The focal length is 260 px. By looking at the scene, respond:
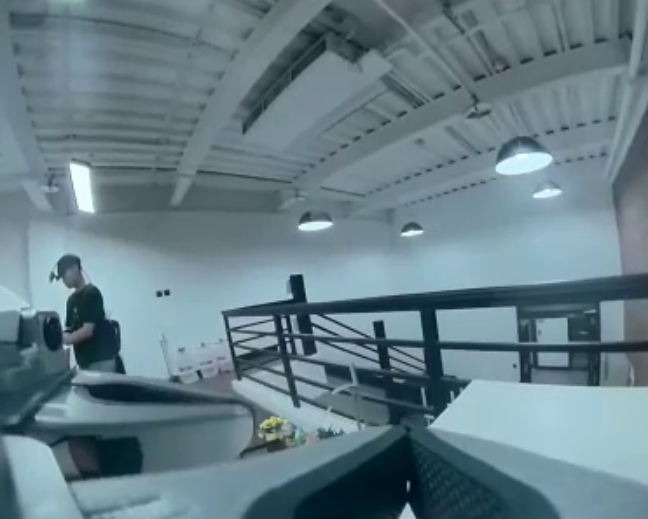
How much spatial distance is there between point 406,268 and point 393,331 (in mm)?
1840

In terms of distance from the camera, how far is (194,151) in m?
3.038

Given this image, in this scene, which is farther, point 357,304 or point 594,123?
point 594,123

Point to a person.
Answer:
(82, 313)

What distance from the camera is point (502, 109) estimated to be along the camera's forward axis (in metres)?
2.703

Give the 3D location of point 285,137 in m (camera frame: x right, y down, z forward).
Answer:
(-0.443, -1.276, 2.800)

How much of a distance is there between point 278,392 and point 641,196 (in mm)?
4896

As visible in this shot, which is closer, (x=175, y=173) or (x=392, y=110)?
(x=392, y=110)

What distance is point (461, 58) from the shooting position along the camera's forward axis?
6.564 ft

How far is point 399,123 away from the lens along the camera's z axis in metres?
3.034

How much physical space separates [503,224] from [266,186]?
5103 mm

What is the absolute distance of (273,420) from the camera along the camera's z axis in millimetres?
1890

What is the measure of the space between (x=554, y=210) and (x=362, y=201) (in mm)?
4402

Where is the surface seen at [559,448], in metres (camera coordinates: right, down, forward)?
(0.350, 0.299, 0.238)

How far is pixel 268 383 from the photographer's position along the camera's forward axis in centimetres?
264.5

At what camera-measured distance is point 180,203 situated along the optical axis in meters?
4.401

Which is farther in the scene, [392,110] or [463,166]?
[463,166]

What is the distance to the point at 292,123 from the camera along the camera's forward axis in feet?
8.436
